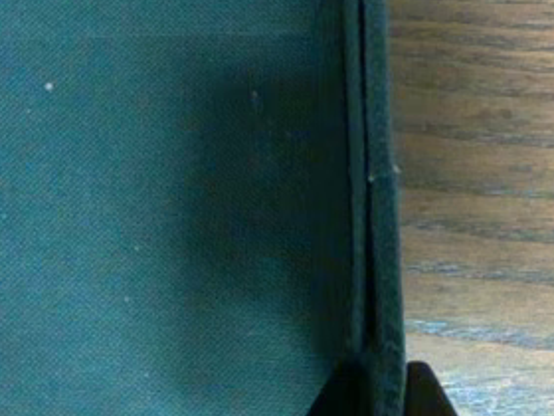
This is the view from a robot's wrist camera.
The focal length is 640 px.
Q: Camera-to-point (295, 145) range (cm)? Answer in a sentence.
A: From the lens, point (295, 145) is about 14.4 cm away.
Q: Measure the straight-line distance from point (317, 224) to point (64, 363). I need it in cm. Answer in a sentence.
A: A straight line from point (317, 224) to point (64, 363) would be 6.4 cm long.
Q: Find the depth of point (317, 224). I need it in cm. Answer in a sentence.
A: The camera depth at point (317, 224) is 14.3 cm.
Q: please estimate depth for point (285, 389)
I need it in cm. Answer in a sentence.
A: The range from the camera to point (285, 389) is 14.6 cm.
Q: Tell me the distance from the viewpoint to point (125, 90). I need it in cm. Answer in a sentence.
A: The z-distance from the camera to point (125, 90) is 14.7 cm.
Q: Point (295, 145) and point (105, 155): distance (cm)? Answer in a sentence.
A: As the crow flies, point (295, 145) to point (105, 155) is 4.2 cm.
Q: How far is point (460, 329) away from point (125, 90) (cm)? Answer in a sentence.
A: The actual distance between point (460, 329) and point (125, 90) is close to 9.3 cm.
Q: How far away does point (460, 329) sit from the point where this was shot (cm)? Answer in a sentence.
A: From where the picture was taken, point (460, 329) is about 14.6 cm away.
